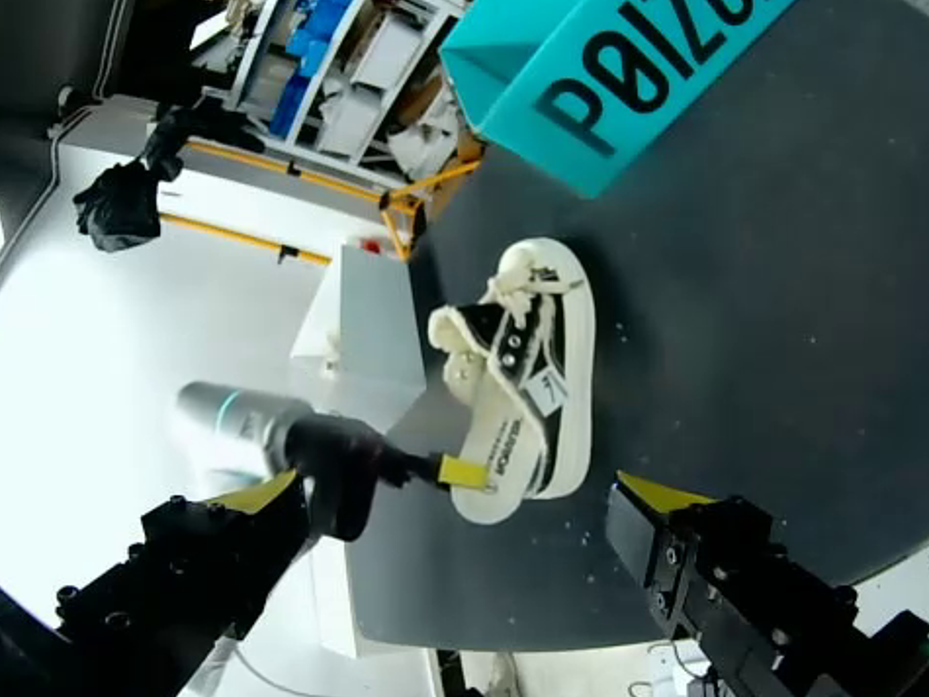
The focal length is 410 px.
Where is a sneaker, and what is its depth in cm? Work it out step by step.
Location: (521, 343)
Edge pixels: (450, 390), (592, 369)
Span in the image = √((592 - 450)² + (390 - 369)²) = 144 px
Real span ≈ 13.2 cm
Depth = focal length × real span / span in the image = 410 × 13.2 / 144 = 37.6 cm
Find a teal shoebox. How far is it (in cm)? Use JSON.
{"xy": [595, 8], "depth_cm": 23.4}
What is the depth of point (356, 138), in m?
2.185
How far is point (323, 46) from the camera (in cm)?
165.4
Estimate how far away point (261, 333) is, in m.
1.910
